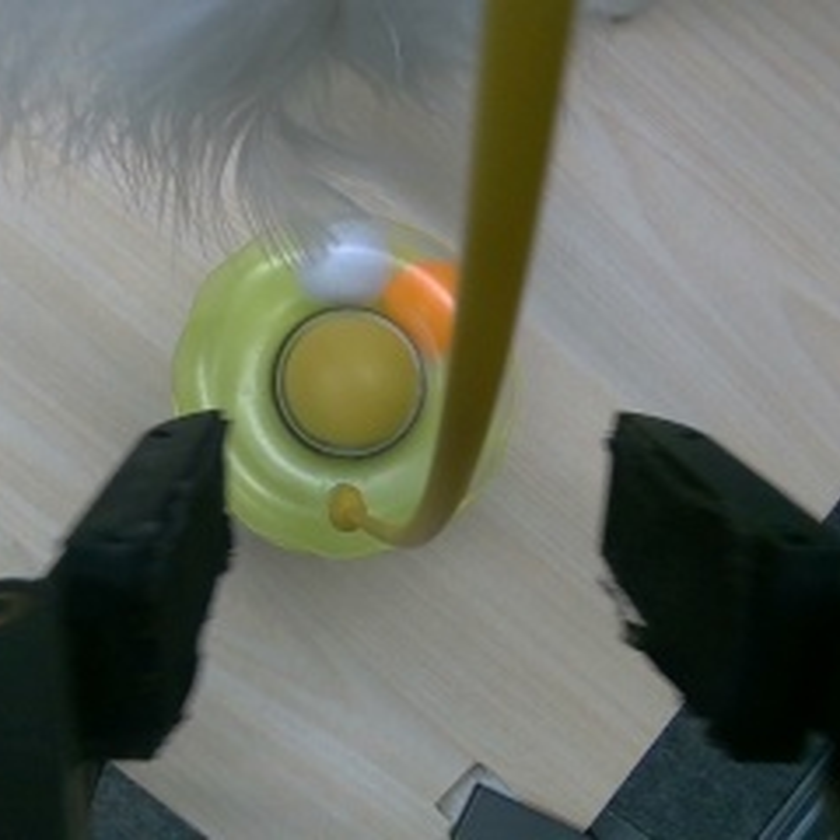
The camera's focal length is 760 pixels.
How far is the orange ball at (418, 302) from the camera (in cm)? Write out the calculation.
Real size ≈ 1.9 cm
Edge pixels: (414, 342), (423, 262)
Size in the image = √((423 - 414)² + (342 - 262)²) = 81 px
Distance from the camera = focal length · real size / size in the image = 760 · 1.9 / 81 = 17.8 cm
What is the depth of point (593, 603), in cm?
24.4
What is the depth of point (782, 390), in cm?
24.9
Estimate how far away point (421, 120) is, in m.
0.237
